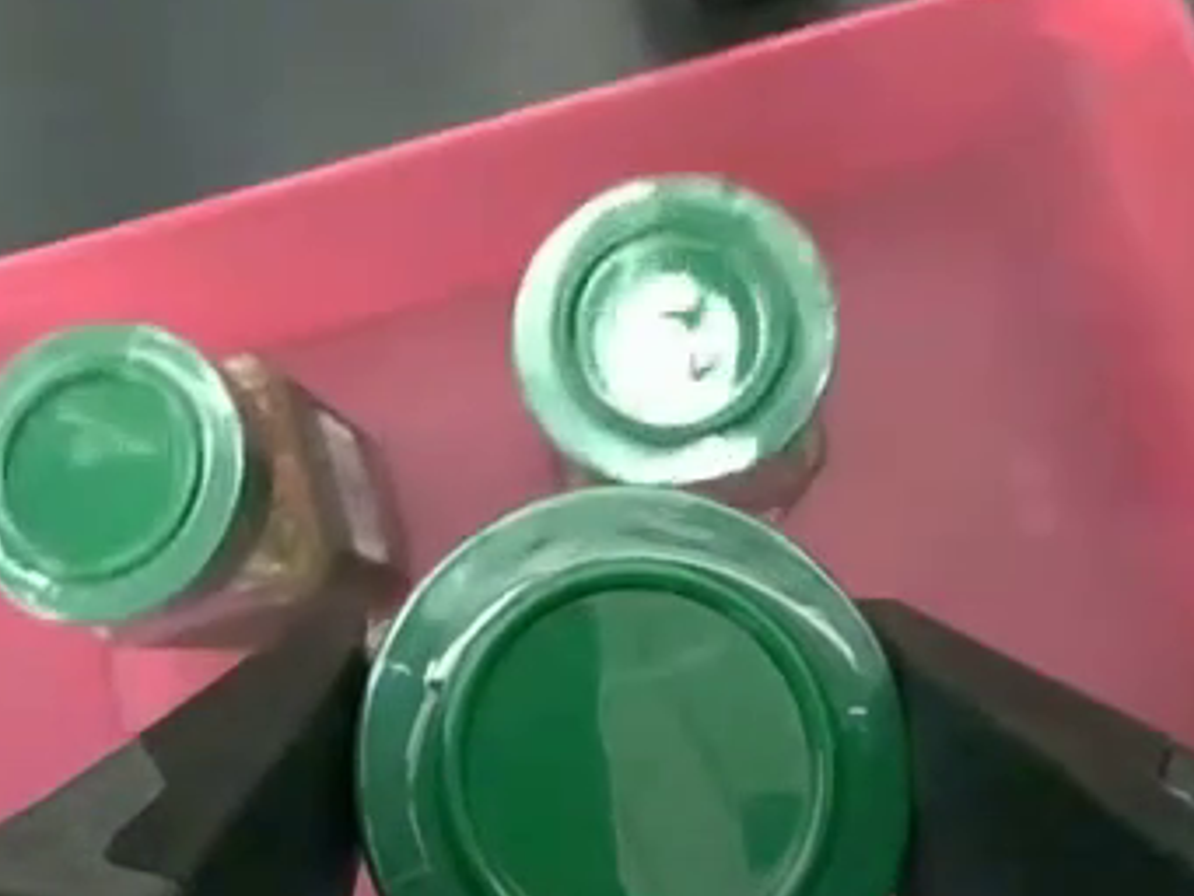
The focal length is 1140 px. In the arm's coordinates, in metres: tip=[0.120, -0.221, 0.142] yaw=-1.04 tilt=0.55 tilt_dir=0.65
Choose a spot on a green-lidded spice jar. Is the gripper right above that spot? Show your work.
Green-lidded spice jar: at (628, 733)
Spot straight below the gripper: (618, 646)
Offset right in the image ~ 0.000 m
Offset up in the image ~ -0.007 m
Image right, in the arm's axes = (cos(yaw), sin(yaw)) = (cos(-1.04), sin(-1.04)) = (0.506, -0.862)
Image up, in the arm's axes = (-sin(yaw), cos(yaw)) = (0.862, 0.506)
Move = offset right * image right + offset up * image up = 0.000 * (0.506, -0.862) + (-0.007) * (0.862, 0.506) = (-0.006, -0.004) m
New position = tip + move = (0.120, -0.221) + (-0.006, -0.004) = (0.114, -0.225) m
Length of the move = sqrt((-0.006)**2 + (-0.004)**2) = 0.007 m
Lined up (within 0.02 m)? 0.007 < 0.02, so yes
